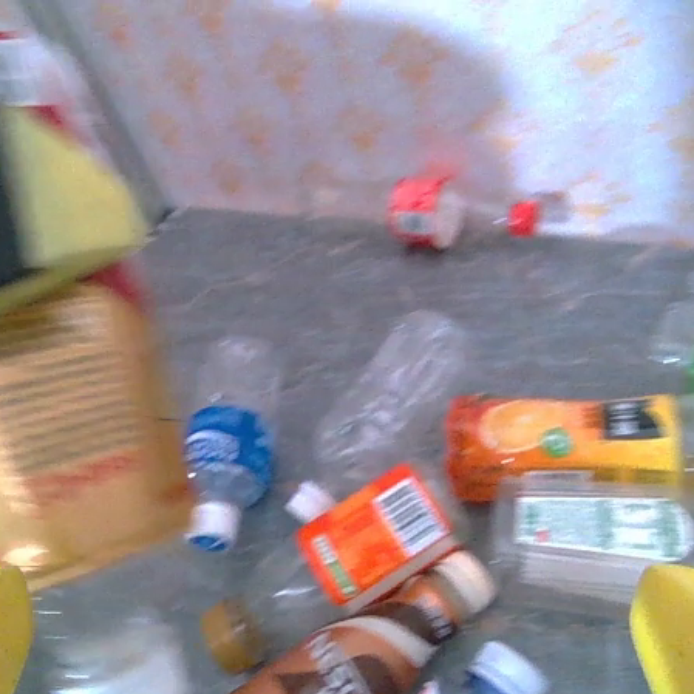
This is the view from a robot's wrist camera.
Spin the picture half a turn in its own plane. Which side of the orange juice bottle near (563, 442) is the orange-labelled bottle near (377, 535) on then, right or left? right
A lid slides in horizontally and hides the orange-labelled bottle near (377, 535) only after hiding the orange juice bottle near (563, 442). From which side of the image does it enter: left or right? right
